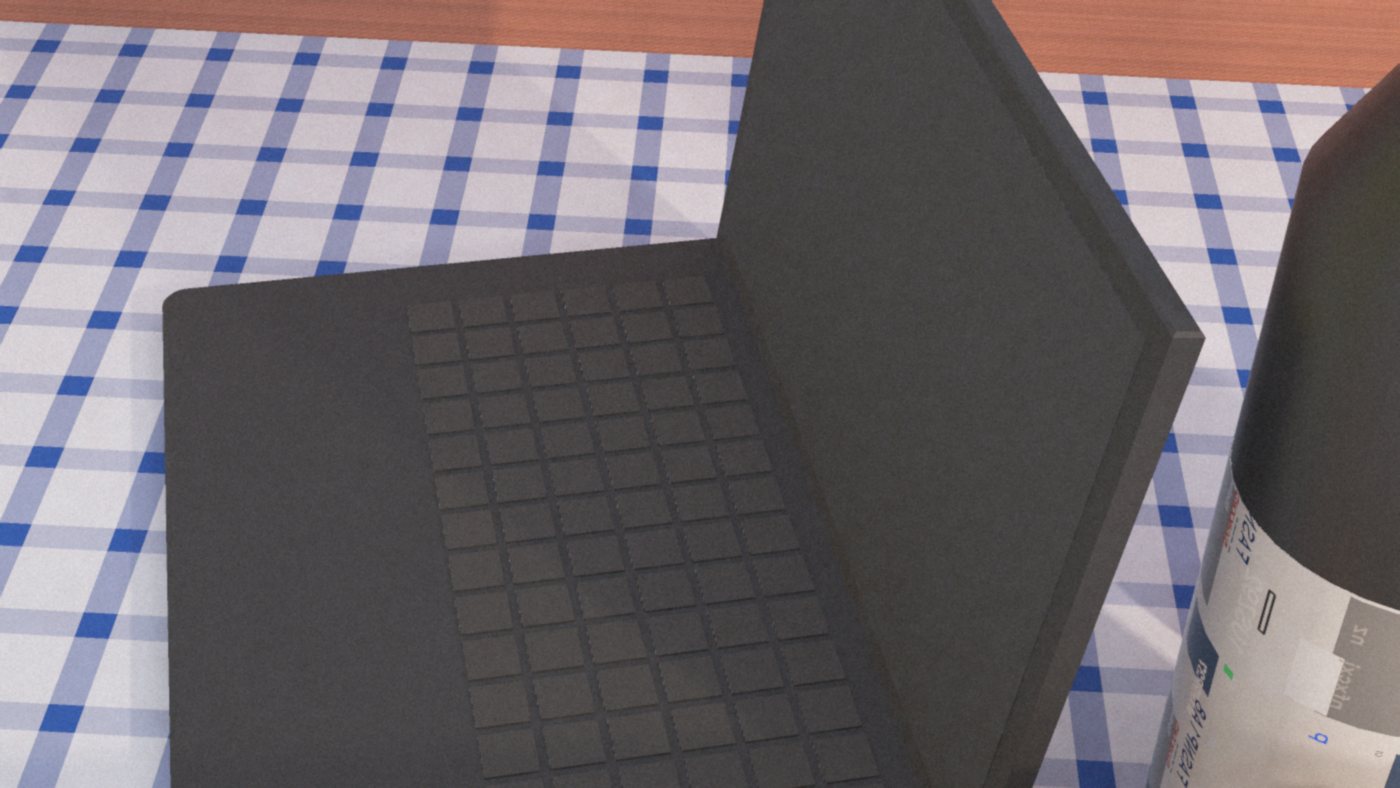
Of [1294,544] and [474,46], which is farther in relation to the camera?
[474,46]

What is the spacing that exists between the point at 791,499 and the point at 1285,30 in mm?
370

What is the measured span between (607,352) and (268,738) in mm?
203

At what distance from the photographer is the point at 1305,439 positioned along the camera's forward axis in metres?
0.450

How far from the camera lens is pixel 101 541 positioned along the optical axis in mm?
681

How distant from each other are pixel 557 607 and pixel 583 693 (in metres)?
0.037

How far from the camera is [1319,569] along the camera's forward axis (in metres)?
0.461

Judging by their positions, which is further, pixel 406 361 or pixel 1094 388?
pixel 406 361

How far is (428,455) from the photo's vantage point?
0.700m

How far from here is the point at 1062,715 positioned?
0.635 metres

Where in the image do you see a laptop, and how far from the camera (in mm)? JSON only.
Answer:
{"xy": [690, 461], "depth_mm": 700}

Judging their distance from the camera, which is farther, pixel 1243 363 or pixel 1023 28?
pixel 1023 28

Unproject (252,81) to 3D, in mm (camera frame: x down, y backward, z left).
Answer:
(-135, -903, 193)

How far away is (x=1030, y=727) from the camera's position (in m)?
0.525

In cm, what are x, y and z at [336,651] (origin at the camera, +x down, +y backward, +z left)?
(7.8, -63.0, 10.9)

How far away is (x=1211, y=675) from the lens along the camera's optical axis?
0.508m

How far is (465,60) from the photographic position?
92.2 centimetres

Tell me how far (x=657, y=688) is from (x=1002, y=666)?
0.410 ft
